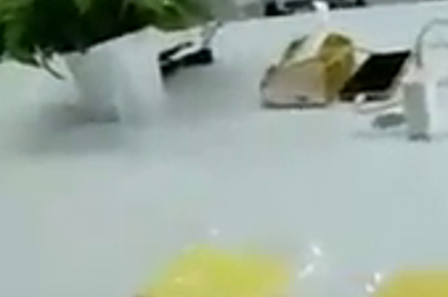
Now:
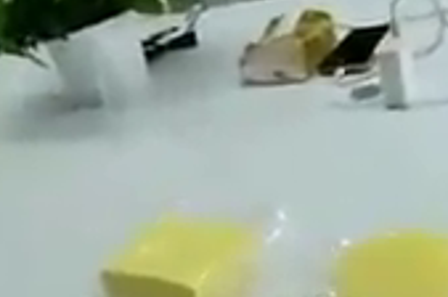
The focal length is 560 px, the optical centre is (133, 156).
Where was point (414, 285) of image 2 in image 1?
out of view
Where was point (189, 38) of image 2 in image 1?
[205, 54]
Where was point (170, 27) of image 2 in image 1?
[185, 42]
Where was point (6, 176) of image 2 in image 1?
[21, 187]
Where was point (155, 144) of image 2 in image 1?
[175, 164]
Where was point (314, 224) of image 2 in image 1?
[342, 254]
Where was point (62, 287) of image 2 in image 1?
out of view
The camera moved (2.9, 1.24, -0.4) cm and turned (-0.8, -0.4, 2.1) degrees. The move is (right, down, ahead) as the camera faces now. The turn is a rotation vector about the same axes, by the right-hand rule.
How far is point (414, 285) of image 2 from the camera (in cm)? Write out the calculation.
Same point in image 1: out of view, so can't triangulate
Depth ≈ 26.3 cm
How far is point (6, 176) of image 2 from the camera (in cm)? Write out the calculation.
Same point in image 1: (21, 187)
Lens distortion: small
With the camera's turn undone = (21, 187) rotated by (0.8, 0.4, -2.1) degrees = (26, 183)
Disparity in x = 26 - 6 = 20 px
Pixels from centre = 26 - 133 = -107 px
Depth = (focal length × move right - pixels from centre × move ahead) / disparity = (560 × 2.9 - (-107) × (-0.4)) / 20 = (1624 - 42.8) / 20 = 1581.2 / 20 = 79.1 cm
